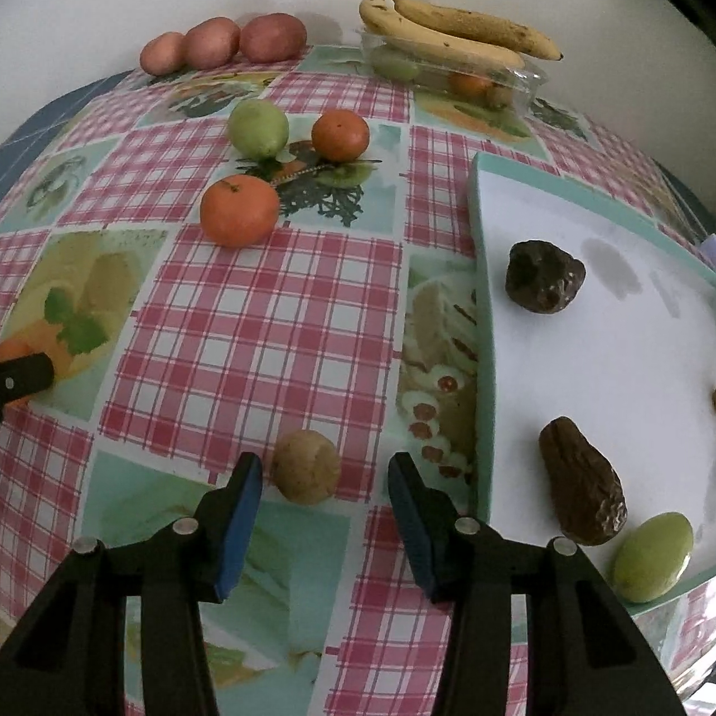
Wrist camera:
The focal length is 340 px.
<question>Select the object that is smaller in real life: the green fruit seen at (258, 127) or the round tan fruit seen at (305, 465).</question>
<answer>round tan fruit</answer>
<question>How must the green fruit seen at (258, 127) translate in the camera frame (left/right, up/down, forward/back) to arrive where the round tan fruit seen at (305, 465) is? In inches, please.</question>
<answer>1.3 right / 7.0 down / 2.4 back</answer>
